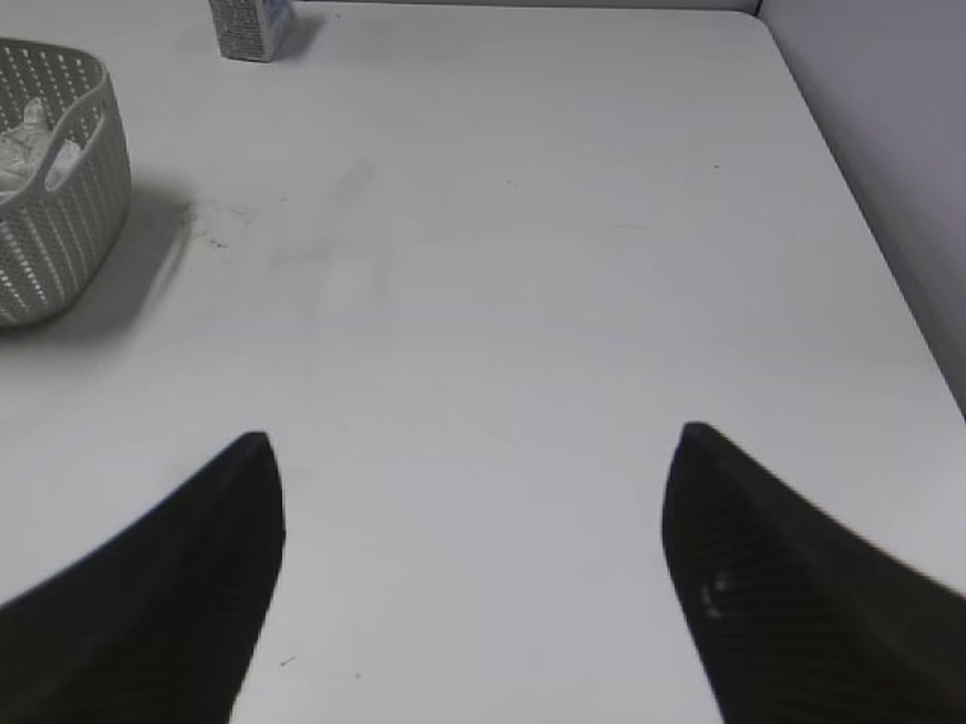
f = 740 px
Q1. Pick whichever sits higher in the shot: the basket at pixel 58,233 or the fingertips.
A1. the basket at pixel 58,233

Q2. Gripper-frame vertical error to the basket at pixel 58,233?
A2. down 3.6 cm

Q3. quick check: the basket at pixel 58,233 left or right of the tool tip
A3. left

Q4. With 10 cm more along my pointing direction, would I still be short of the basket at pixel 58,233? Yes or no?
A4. yes

